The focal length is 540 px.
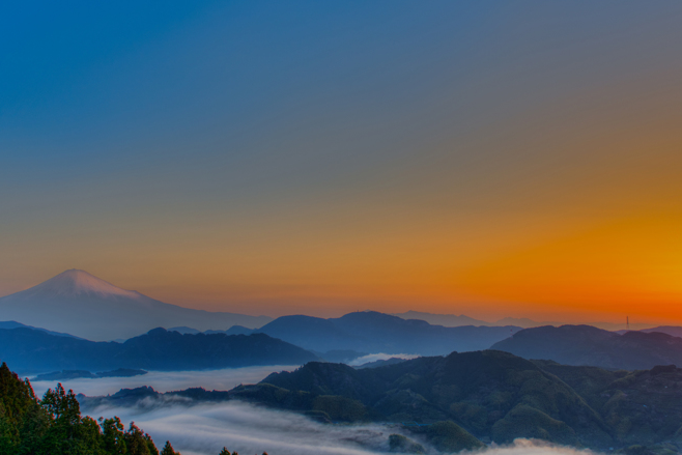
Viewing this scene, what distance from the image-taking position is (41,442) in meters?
68.7

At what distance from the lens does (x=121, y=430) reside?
7852 centimetres

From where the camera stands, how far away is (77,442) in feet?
225

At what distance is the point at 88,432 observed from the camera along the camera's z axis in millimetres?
71254

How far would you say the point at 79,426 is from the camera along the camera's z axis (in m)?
71.0

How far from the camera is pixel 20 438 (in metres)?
71.4

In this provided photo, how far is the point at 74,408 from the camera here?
74.5 meters
